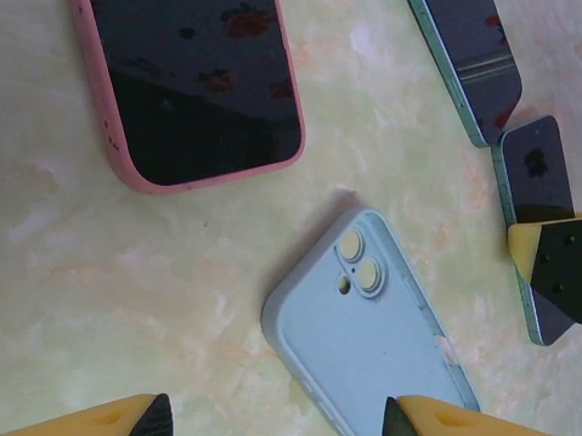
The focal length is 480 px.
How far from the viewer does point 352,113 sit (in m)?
0.22

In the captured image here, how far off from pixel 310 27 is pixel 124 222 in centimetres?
11.7

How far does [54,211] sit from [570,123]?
1.308ft

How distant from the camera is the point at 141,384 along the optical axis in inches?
5.63

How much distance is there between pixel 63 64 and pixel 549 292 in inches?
10.42

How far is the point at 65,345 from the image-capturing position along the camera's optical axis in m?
0.13

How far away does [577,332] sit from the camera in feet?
1.24

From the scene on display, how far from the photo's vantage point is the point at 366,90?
8.87 inches

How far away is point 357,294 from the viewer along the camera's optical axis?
0.21m

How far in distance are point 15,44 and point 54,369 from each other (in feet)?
0.29

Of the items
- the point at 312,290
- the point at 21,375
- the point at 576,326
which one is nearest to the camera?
the point at 21,375

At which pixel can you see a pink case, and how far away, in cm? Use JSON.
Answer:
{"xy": [195, 56], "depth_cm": 15.3}

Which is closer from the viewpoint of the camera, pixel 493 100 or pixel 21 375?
pixel 21 375

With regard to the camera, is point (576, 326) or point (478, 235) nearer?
point (478, 235)

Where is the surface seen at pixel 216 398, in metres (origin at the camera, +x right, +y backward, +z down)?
(-0.025, -0.160, 0.062)

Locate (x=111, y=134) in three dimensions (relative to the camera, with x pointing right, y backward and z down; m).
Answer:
(-0.052, -0.136, -0.024)

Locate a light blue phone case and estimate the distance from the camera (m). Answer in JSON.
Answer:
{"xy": [371, 324], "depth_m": 0.212}

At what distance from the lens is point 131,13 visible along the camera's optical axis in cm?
14.0

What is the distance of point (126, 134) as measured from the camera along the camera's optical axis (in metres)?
0.14
